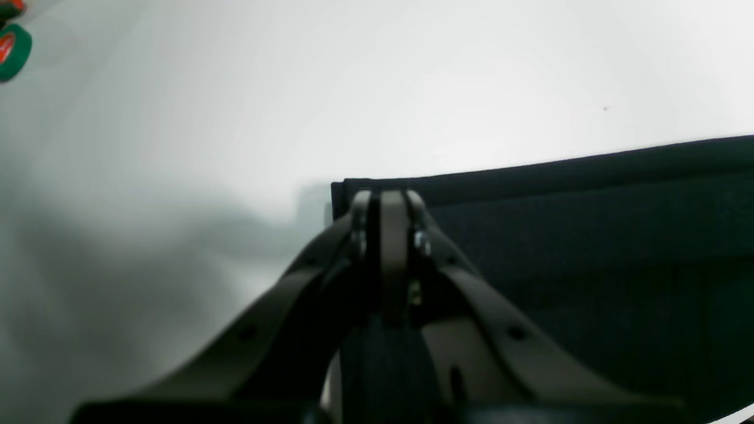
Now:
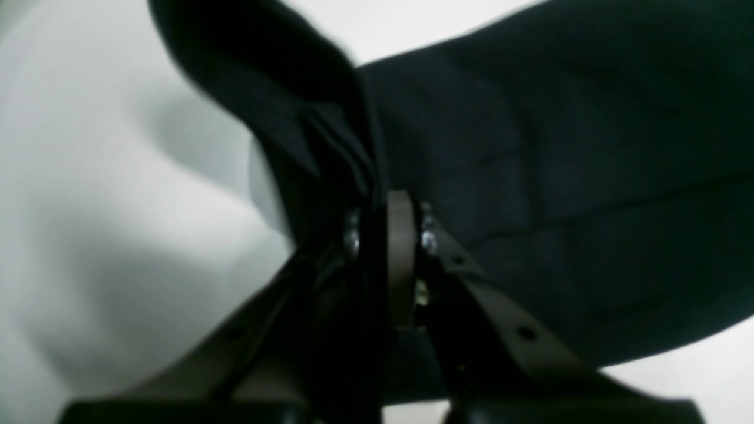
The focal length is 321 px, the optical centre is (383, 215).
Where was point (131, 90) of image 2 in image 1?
[281, 63]
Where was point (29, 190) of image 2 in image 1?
[174, 125]
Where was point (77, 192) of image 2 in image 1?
[220, 136]
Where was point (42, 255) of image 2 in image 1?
[180, 182]
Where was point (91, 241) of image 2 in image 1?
[229, 178]
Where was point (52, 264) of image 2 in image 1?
[189, 190]
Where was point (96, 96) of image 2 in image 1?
[248, 61]
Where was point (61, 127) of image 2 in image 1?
[212, 79]
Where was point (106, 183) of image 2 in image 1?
[248, 134]
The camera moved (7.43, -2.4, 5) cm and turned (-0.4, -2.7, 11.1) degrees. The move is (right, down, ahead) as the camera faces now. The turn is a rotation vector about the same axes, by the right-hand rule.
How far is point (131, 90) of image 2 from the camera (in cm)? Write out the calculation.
In image 1: (281, 63)
Lens distortion: small
Without the rotation = (281, 63) rotated by (0.4, 2.7, -11.1) degrees = (270, 83)
Disparity in x = 270 - 131 = 139 px
Pixels from centre = 270 - 383 = -113 px
Depth = (focal length · move right - pixels from centre · move ahead) / disparity = (321 · 7.43 - (-113) · 5) / 139 = (2385.03 - (-565)) / 139 = 2950.03 / 139 = 21.2 cm
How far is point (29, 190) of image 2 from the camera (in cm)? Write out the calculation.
In image 1: (174, 125)
Lens distortion: too large to triangulate
Estimated depth ≈ 21.3 cm
